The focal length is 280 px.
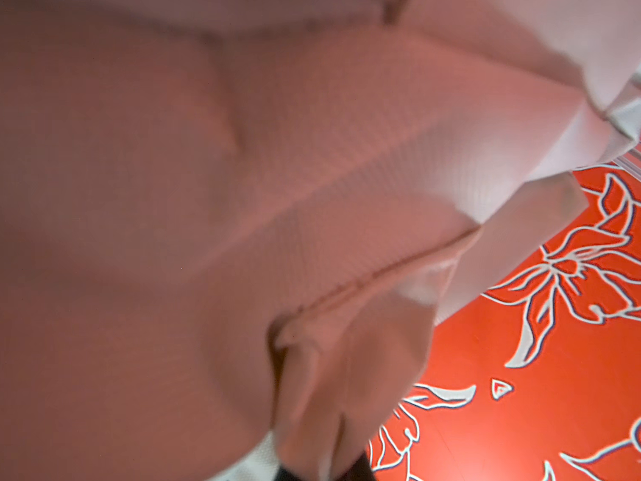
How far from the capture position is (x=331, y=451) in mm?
66

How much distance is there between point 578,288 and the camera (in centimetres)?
53.8

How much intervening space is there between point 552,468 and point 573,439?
0.214 feet

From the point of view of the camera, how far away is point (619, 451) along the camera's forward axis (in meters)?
0.497

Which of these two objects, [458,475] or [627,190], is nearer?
[627,190]

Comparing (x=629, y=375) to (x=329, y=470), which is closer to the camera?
(x=329, y=470)

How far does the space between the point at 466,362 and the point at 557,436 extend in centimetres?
17.8

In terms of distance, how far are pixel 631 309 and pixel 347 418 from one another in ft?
2.272

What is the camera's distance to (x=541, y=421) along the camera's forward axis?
550mm

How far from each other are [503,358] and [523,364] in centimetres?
3.5

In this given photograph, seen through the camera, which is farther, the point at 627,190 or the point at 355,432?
the point at 627,190

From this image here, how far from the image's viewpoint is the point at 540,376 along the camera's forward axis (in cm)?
55.6

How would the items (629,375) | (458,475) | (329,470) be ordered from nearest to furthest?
(329,470)
(629,375)
(458,475)

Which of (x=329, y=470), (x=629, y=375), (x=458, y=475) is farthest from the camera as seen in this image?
(x=458, y=475)

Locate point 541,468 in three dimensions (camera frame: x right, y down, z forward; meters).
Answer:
(0.413, 0.399, 0.545)

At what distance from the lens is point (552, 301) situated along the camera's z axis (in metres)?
0.555

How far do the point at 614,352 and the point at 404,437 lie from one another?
0.434 m

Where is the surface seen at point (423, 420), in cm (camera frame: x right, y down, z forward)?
(23.0, 37.6, 65.0)

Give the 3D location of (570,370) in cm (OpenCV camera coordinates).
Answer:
(46.4, 22.4, 53.4)

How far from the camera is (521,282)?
0.581m

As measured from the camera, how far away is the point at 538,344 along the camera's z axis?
561mm

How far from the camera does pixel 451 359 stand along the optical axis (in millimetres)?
633
